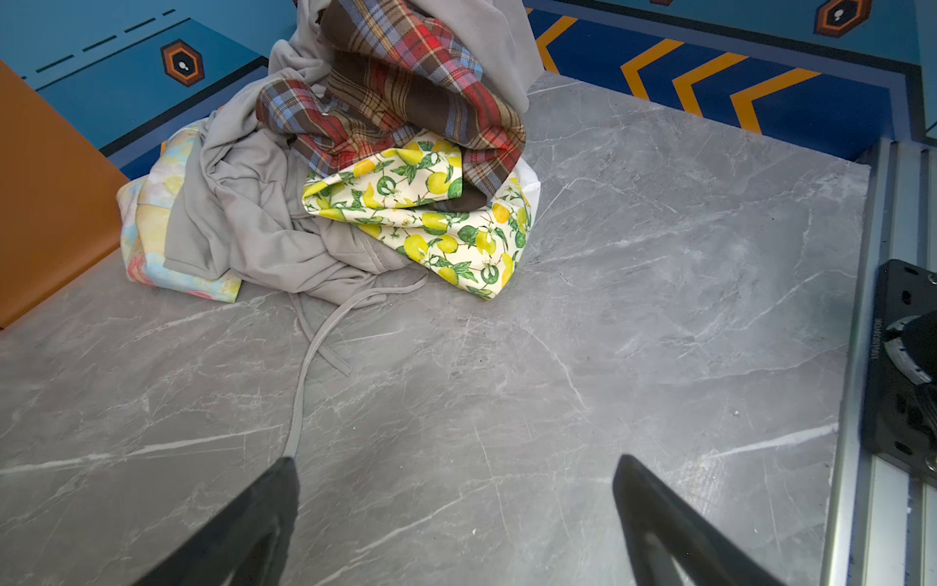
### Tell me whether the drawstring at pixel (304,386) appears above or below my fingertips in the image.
Above.

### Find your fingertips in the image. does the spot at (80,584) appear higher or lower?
Lower.

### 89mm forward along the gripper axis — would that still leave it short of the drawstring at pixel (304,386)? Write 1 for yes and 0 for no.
1

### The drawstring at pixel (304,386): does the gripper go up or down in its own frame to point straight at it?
Down.

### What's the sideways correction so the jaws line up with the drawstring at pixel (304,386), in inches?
5.5in to the left.

